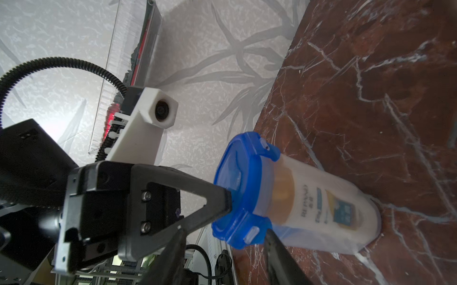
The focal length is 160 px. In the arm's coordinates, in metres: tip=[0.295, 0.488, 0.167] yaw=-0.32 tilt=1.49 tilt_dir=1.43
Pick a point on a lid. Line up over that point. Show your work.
Lid: at (241, 228)
Going straight down, the gripper lands at: (395, 274)
Gap right in the image ≈ -0.005 m
Gap up in the image ≈ 0.009 m
Image right, in the arm's axes = (cos(yaw), sin(yaw)) = (cos(-0.32), sin(-0.32)) = (0.949, -0.315)
Image up, in the arm's axes = (-sin(yaw), cos(yaw)) = (0.315, 0.949)
Move = gap right × image right + gap up × image up = -0.005 × (0.949, -0.315) + 0.009 × (0.315, 0.949) = (-0.002, 0.010) m
Goal = tip + move = (0.295, 0.488) + (-0.002, 0.010) = (0.293, 0.498) m
Length of the move = √((-0.002)² + 0.010²) = 0.010 m
Lined up already (within 0.02 m)? 0.010 < 0.02, so yes
